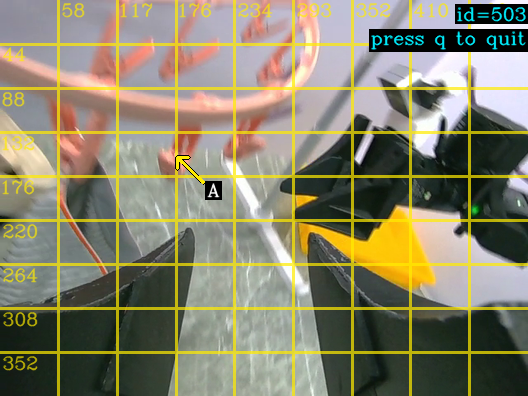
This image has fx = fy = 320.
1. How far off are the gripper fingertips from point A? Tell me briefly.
I'd put it at 10.1cm.
